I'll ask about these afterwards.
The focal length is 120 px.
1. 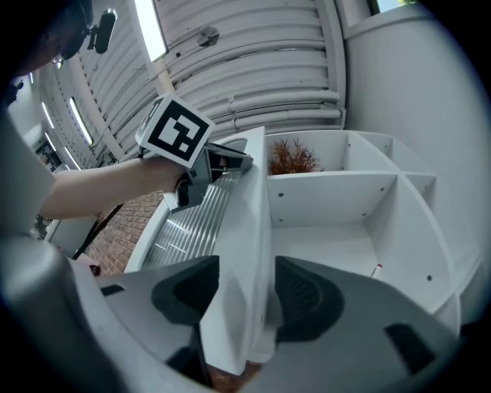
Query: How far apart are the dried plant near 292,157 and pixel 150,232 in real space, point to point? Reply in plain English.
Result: Roughly 489 mm in a straight line.
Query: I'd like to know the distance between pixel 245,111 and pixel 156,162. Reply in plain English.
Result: Looks like 1110 mm.
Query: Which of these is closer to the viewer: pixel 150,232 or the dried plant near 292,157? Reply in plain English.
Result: Pixel 150,232 is nearer.
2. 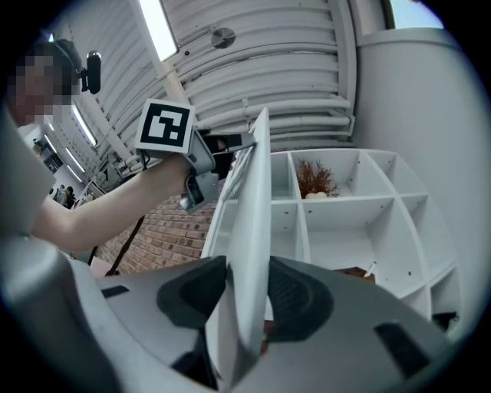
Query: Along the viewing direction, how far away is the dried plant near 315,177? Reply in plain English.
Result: Around 464 mm.
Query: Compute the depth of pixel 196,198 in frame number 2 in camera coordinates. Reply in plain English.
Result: Somewhere near 172 mm.
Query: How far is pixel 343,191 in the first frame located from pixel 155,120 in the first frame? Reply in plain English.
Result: The distance is about 396 mm.
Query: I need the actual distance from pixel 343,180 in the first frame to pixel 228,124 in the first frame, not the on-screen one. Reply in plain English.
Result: Straight line: 1089 mm.
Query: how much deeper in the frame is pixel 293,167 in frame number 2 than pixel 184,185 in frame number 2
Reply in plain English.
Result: My estimate is 294 mm.
